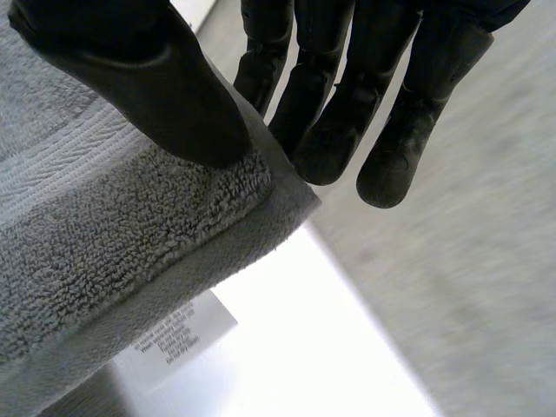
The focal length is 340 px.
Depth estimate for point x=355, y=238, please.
730 millimeters
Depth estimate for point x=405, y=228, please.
672 millimeters
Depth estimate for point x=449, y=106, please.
623 millimeters
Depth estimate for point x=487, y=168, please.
591 millimeters
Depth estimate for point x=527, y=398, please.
565 millimeters
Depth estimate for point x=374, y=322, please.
707 millimeters
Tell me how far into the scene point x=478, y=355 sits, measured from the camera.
604 millimeters
